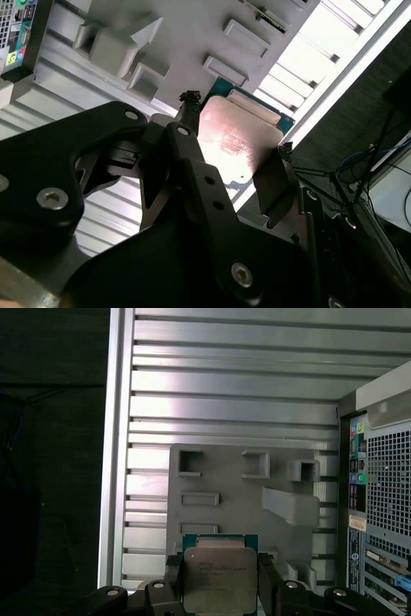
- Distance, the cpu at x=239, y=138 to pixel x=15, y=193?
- around 4.0 inches
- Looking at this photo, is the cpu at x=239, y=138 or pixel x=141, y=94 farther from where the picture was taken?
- pixel x=141, y=94
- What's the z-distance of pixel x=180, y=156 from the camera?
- around 3.7 inches
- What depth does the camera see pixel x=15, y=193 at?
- around 2.4 inches
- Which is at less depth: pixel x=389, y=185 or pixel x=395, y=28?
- pixel x=395, y=28
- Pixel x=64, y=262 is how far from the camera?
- around 2.5 inches
